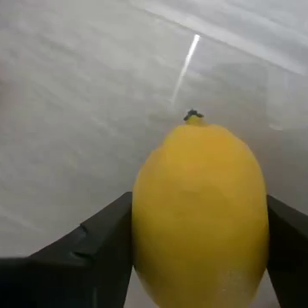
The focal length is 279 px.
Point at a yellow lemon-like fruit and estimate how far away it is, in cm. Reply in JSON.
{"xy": [200, 213], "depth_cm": 7.8}
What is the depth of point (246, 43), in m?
0.112
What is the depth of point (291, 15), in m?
0.108
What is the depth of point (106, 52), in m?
0.123
